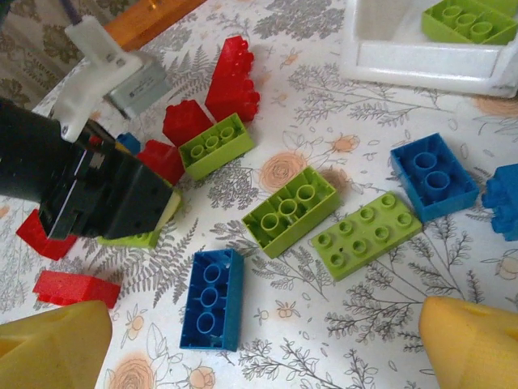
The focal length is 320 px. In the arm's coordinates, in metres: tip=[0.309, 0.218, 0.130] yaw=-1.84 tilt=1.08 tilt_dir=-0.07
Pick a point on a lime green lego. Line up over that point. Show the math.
Lime green lego: at (380, 226)
Spot straight below the gripper: (336, 360)
Gap right in the image ≈ 0.041 m
Gap up in the image ≈ 0.069 m
Image right, in the arm's axes = (cos(yaw), sin(yaw)) = (cos(-1.84), sin(-1.84)) = (-0.266, -0.964)
Image up, in the arm's axes = (-sin(yaw), cos(yaw)) = (0.964, -0.266)
Move = gap right × image right + gap up × image up = 0.041 × (-0.266, -0.964) + 0.069 × (0.964, -0.266) = (0.056, -0.058) m
Goal = tip + move = (0.309, 0.218) + (0.056, -0.058) = (0.365, 0.160) m
Length of the move = √(0.056² + (-0.058)²) = 0.081 m
Lined up before the move (within 0.02 m)? 0.081 ≥ 0.02, so no
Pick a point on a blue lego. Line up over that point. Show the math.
Blue lego: at (439, 188)
Spot straight below the gripper: (336, 360)
Gap right in the image ≈ 0.081 m
Gap up in the image ≈ 0.090 m
Image right, in the arm's axes = (cos(yaw), sin(yaw)) = (cos(-1.84), sin(-1.84)) = (-0.266, -0.964)
Image up, in the arm's axes = (-sin(yaw), cos(yaw)) = (0.964, -0.266)
Move = gap right × image right + gap up × image up = 0.081 × (-0.266, -0.964) + 0.090 × (0.964, -0.266) = (0.065, -0.102) m
Goal = tip + move = (0.309, 0.218) + (0.065, -0.102) = (0.374, 0.116) m
Length of the move = √(0.065² + (-0.102)²) = 0.121 m
Lined up before the move (within 0.02 m)? 0.121 ≥ 0.02, so no
